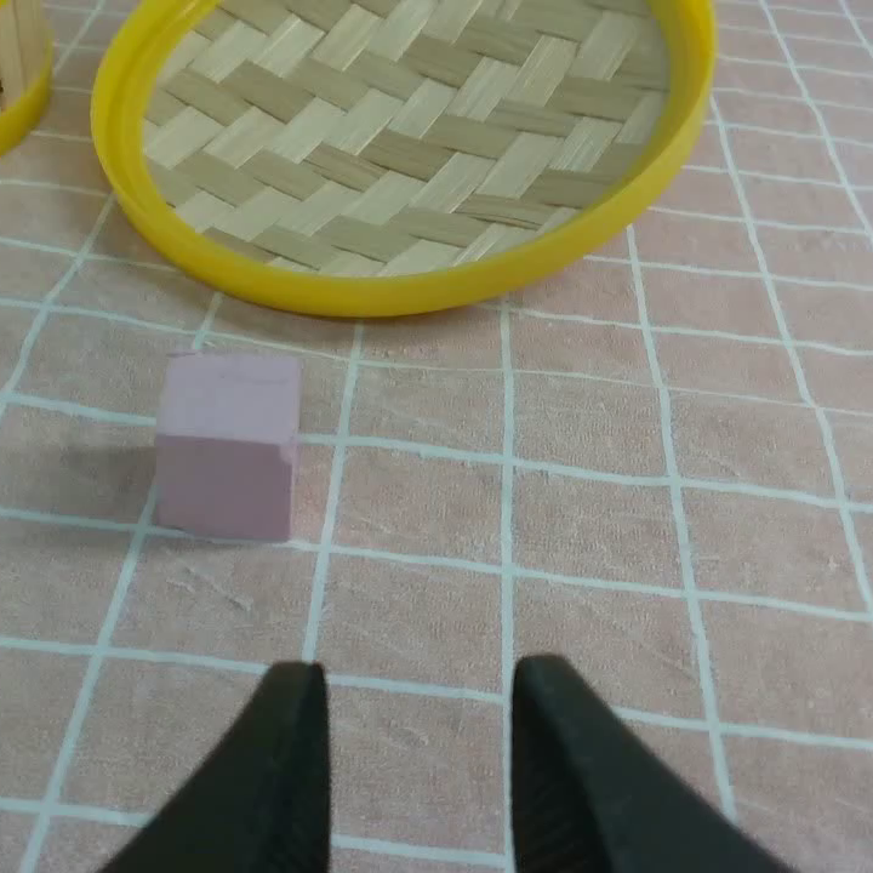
In real life, the cube at (227, 443) is about 4.8 cm long.
The segment joining the cube at (227, 443) and the lid at (398, 147) has a length of 19.2 cm.
A grasp on the cube at (227, 443) requires a jaw opening of about 3.4 cm.
The lid at (398, 147) is at a depth of 41.1 cm.
